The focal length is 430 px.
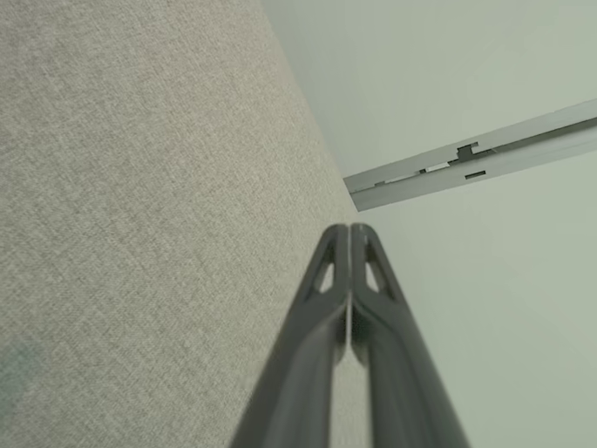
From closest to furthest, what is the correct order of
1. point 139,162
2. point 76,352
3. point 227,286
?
point 76,352, point 139,162, point 227,286

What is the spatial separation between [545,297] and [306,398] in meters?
0.901

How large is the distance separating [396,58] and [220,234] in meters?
0.507

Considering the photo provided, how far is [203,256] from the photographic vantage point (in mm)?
226

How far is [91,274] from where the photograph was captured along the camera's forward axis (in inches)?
6.79

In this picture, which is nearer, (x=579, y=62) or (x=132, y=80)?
(x=132, y=80)

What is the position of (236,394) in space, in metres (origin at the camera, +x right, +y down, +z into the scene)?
(-0.031, 0.088, 0.224)

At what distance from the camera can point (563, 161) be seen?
2.158ft

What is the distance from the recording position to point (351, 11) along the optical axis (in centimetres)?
61.2

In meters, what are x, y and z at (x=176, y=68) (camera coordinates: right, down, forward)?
(-0.068, -0.088, 0.244)

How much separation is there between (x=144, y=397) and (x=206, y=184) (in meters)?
0.112

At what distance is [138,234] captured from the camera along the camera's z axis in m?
0.195

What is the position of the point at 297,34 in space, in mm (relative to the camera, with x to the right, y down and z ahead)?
(1, -294, 652)

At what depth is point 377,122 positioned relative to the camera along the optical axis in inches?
27.57

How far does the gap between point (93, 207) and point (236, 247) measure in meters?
0.088

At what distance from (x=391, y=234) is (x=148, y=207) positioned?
66.4 centimetres

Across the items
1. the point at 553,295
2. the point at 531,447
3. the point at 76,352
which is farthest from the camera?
the point at 531,447

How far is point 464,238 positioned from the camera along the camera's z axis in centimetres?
78.2

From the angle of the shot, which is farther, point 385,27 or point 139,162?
point 385,27

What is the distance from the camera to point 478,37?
58.1cm

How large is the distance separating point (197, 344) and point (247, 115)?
6.32 inches

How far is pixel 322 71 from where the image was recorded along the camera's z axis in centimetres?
67.6
